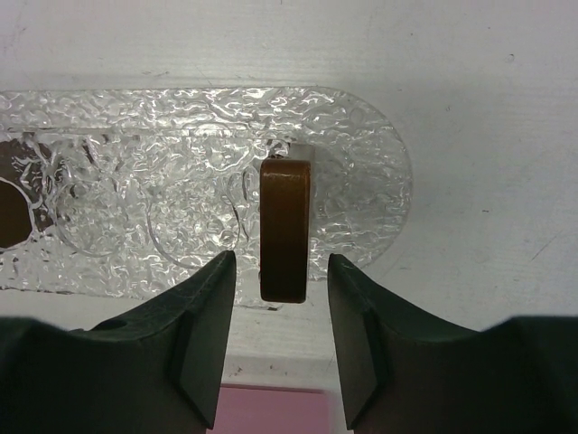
deeper object, the spot at pixel column 542, row 306 vs the spot at pixel column 132, row 332 ... The spot at pixel column 542, row 306.
deeper object, the spot at pixel column 547, row 398 vs the spot at pixel column 19, row 149 ... The spot at pixel column 19, row 149.
distance the spot at pixel column 19, row 149 to the spot at pixel column 181, row 218 ... 114 mm.
the spot at pixel column 181, row 218 range from camera ... 228 mm.
the spot at pixel column 466, row 289 z-depth ... 222 mm.
